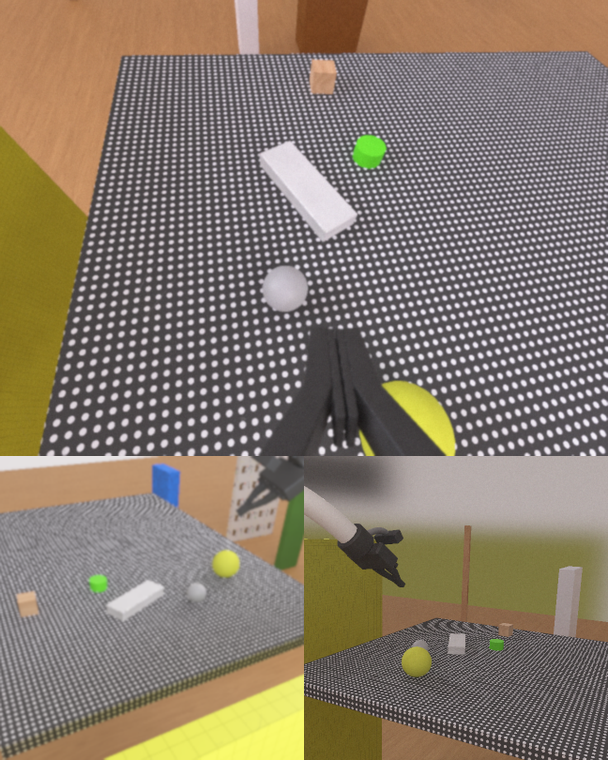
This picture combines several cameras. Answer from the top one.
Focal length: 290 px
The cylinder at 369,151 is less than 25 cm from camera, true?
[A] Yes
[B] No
[B]
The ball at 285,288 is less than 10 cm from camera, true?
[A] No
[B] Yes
[A]
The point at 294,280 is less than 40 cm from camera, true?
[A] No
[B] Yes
[B]
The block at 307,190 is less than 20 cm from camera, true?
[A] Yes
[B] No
[B]
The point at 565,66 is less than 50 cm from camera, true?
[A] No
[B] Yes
[A]
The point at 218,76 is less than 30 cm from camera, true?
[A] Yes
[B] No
[B]
